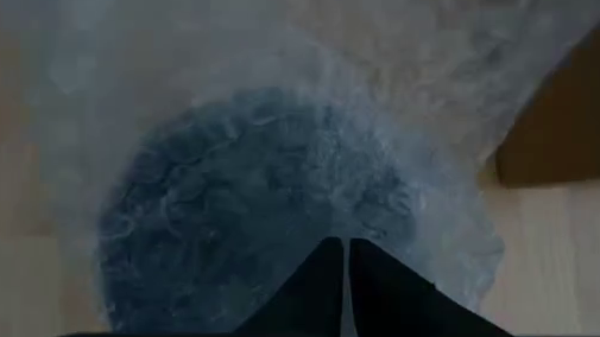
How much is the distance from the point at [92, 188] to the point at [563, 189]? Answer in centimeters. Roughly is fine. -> It's about 30 centimeters.
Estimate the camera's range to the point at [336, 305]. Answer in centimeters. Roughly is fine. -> The point at [336, 305] sits about 7 centimeters away.
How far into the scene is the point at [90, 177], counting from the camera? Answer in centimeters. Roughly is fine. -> 19 centimeters or so.
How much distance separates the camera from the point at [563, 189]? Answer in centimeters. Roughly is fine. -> 27 centimeters.
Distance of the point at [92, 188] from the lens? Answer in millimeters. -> Looks like 187 millimeters.
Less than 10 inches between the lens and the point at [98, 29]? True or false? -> True
